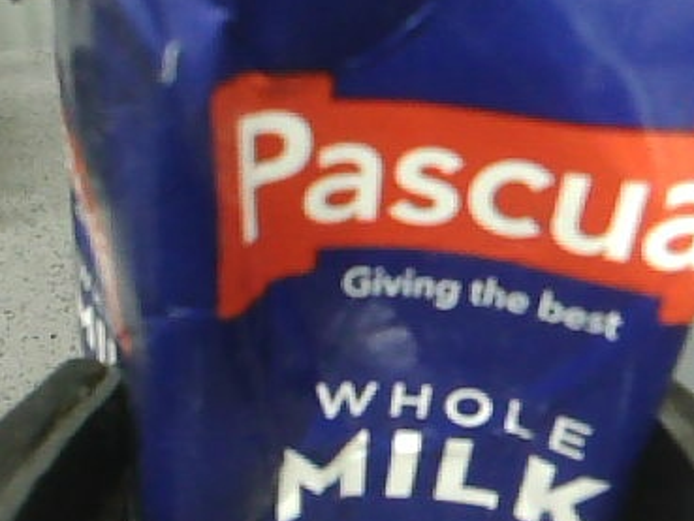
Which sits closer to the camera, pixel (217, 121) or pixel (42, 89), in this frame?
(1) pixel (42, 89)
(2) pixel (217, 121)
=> (2)
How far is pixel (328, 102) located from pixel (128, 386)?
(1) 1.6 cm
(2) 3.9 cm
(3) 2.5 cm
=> (2)
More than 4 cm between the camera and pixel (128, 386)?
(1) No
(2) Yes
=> (2)
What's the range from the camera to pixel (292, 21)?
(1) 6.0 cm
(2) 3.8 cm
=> (1)
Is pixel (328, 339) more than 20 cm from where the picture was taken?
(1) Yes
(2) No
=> (2)
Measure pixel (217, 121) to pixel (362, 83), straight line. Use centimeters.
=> 1.0 cm
